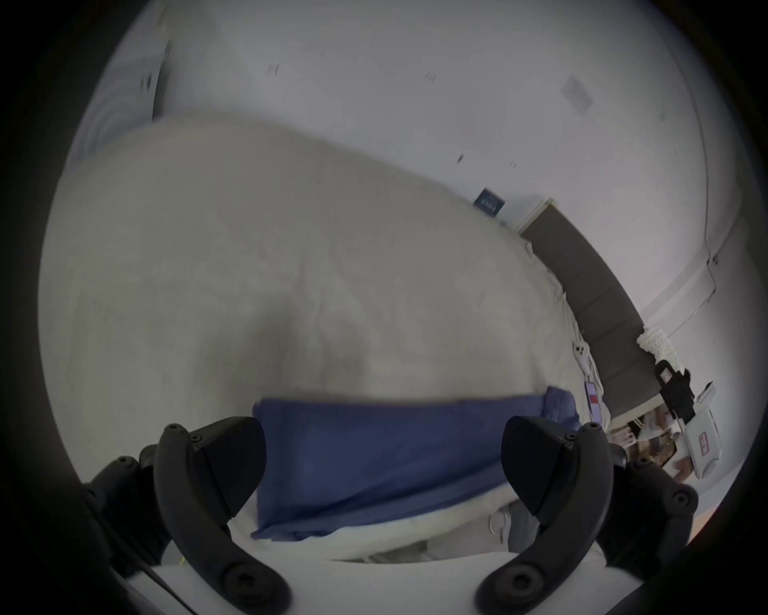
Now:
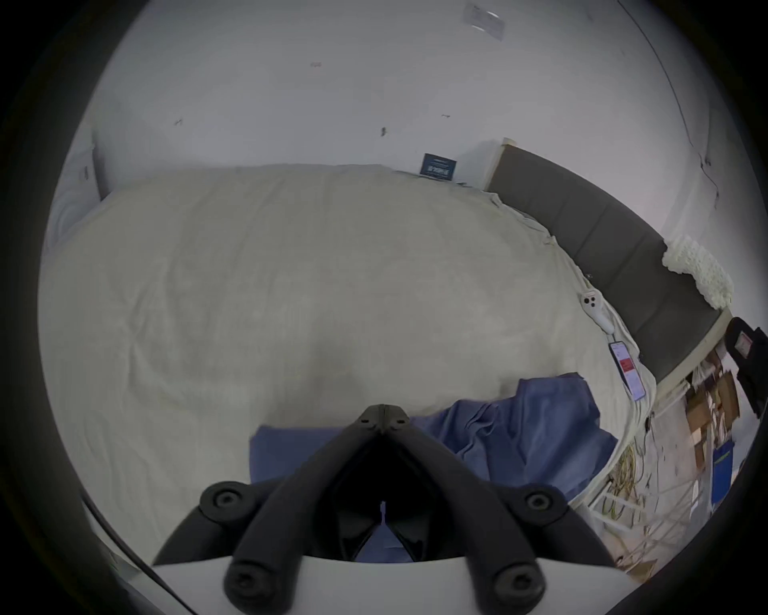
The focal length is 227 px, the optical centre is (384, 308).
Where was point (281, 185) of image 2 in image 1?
[387, 185]
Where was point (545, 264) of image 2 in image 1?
[557, 316]
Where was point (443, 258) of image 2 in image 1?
[509, 299]
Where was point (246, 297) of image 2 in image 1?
[419, 301]
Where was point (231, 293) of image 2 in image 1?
[407, 294]
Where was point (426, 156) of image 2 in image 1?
[484, 191]
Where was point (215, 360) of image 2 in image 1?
[416, 349]
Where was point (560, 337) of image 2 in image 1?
[561, 370]
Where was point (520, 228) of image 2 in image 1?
[544, 281]
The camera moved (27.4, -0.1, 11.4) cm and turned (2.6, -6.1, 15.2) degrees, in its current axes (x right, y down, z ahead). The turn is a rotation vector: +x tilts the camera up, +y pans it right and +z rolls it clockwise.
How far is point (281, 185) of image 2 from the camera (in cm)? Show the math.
Same point in image 1: (387, 185)
Lens distortion: too large to triangulate
Depth ~ 53.9 cm
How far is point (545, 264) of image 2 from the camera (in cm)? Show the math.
Same point in image 1: (557, 316)
Lens distortion: too large to triangulate
Depth ~ 51.5 cm
